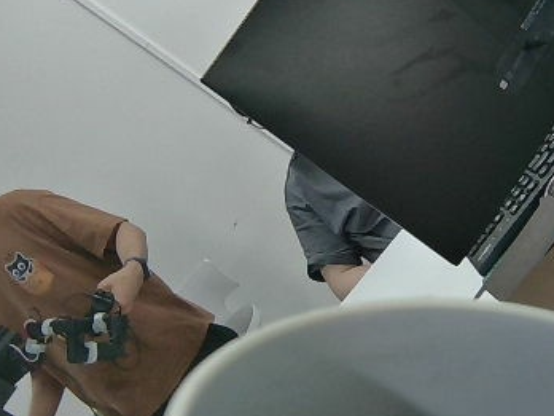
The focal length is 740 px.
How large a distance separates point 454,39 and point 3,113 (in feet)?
7.410

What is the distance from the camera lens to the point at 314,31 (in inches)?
26.84

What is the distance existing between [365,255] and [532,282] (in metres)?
1.066

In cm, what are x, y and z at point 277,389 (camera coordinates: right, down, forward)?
(0.0, 3.5, 14.6)

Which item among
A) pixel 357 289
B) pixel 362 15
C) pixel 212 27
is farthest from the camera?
pixel 212 27

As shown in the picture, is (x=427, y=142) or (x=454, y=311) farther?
(x=427, y=142)

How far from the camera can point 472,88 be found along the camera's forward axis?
0.714m

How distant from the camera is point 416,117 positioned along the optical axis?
0.707 metres

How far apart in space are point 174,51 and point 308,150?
1.958 metres

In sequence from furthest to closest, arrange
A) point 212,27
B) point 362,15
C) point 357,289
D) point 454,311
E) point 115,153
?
point 115,153 → point 212,27 → point 357,289 → point 362,15 → point 454,311

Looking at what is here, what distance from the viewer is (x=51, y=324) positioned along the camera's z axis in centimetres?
146.0

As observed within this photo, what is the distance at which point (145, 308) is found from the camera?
195.8 centimetres

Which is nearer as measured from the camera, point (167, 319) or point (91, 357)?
point (91, 357)

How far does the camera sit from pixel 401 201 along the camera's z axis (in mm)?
715

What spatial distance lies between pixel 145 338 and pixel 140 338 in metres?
0.012

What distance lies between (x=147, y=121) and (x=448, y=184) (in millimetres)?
2042

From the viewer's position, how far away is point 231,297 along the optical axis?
100.06 inches

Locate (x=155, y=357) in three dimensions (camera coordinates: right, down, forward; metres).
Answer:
(-0.304, 0.378, 1.930)

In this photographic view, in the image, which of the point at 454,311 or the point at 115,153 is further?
the point at 115,153

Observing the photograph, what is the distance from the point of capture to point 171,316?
1.977 m

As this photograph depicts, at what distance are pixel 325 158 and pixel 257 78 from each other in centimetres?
9.8

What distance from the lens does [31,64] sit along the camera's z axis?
2603 mm

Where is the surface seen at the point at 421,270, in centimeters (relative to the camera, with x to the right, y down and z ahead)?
(23.6, 10.3, 119.6)
